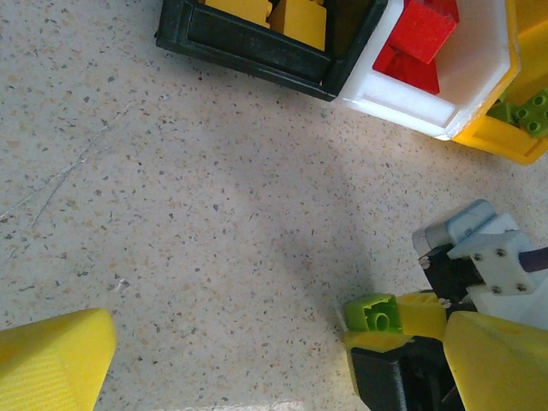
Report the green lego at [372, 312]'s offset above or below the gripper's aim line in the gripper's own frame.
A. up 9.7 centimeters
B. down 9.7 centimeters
B
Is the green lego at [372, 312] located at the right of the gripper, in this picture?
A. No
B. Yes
B
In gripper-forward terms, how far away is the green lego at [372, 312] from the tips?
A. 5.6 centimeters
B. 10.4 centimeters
B
